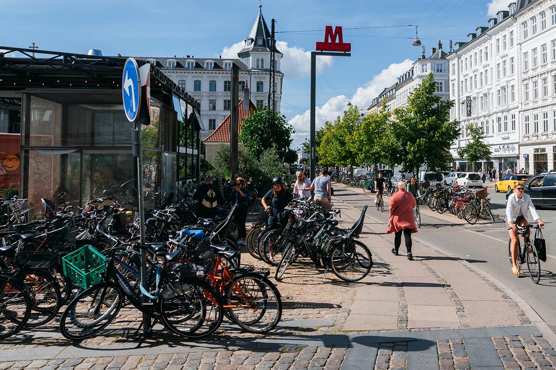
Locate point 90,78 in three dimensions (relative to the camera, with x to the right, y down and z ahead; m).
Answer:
(-5.65, -3.20, 15.49)

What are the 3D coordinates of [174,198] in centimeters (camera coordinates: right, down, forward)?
(-340, 45, 1694)

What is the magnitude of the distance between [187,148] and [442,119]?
40.2 feet

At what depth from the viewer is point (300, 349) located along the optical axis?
5.06 m

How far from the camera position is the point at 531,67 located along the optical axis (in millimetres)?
50000

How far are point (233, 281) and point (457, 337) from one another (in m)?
2.41

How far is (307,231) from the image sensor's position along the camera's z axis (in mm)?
8250

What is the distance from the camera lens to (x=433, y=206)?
21.6 metres

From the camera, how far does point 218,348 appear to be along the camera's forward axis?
5141 mm

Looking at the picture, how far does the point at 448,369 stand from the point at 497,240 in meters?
9.61

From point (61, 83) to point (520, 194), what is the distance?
1364cm

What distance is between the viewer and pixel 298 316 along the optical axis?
6.20 metres

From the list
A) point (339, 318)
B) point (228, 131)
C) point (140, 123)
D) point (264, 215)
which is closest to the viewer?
point (140, 123)

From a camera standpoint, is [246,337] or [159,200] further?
[159,200]

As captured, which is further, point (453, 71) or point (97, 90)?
point (453, 71)

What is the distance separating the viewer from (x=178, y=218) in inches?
440

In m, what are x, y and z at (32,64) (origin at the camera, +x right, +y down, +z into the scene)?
(-6.70, -3.29, 14.07)

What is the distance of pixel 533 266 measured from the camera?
8180 millimetres

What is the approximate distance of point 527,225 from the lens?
8.55 meters

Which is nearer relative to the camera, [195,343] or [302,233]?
[195,343]

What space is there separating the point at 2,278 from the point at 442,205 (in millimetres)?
18123

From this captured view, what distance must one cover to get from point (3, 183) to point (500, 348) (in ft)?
48.5

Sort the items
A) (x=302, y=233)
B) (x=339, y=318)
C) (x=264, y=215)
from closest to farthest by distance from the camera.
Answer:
(x=339, y=318) → (x=302, y=233) → (x=264, y=215)
